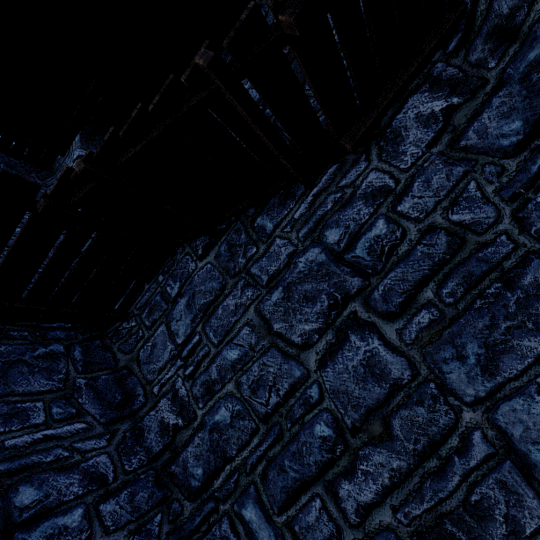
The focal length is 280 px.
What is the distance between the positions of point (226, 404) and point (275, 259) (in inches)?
69.2

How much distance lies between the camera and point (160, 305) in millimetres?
4199

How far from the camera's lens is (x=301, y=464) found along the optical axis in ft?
8.82

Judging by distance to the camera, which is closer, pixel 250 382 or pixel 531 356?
pixel 531 356

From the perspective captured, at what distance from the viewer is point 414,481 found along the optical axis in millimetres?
2234

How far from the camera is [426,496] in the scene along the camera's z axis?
2177 mm

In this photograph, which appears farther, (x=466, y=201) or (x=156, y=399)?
(x=156, y=399)

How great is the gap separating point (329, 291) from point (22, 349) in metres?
3.95

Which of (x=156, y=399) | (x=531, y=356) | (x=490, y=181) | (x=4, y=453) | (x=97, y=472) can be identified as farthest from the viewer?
(x=156, y=399)

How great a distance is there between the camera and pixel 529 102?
2.40 m

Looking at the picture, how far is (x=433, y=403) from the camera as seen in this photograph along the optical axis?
7.50 ft

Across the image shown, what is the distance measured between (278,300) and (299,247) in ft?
2.13

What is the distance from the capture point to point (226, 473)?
3.06 m

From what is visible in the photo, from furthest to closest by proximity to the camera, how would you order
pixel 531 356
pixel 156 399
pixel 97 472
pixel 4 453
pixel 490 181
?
1. pixel 156 399
2. pixel 97 472
3. pixel 4 453
4. pixel 490 181
5. pixel 531 356

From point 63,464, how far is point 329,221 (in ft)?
12.5

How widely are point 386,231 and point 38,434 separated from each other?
166 inches

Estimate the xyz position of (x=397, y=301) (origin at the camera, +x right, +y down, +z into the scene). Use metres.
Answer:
(1.17, 0.28, 2.58)

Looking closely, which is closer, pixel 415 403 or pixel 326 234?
pixel 415 403

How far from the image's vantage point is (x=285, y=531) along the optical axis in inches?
104

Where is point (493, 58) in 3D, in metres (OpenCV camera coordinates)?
(2.07, -1.96, 2.58)

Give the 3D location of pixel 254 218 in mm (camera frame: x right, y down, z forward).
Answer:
(-198, -674, 3661)

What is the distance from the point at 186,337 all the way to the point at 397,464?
270cm

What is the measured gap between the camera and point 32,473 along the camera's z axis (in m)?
2.74
